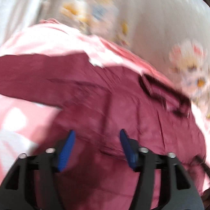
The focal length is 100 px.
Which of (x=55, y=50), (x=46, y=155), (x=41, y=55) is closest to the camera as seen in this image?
(x=46, y=155)

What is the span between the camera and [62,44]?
0.26 metres

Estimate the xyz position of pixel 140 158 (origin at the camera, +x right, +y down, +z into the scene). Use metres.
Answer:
(0.030, 0.045, 0.072)

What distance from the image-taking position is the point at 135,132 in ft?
0.56

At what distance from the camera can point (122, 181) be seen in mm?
102

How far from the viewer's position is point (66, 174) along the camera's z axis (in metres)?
0.09

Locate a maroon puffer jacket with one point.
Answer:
[113, 103]

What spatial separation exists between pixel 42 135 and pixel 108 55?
0.37 metres

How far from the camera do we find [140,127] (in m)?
0.18

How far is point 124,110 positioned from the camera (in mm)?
194

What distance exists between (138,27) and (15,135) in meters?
0.50

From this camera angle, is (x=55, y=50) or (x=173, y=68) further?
(x=173, y=68)

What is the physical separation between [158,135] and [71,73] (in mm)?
228

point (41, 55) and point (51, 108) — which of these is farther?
point (41, 55)

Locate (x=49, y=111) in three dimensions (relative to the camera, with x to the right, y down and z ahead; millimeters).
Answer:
(-87, 11, 141)

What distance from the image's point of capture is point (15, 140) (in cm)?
8.7

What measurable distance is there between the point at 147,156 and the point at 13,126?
0.17 m

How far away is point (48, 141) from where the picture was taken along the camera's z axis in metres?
0.11
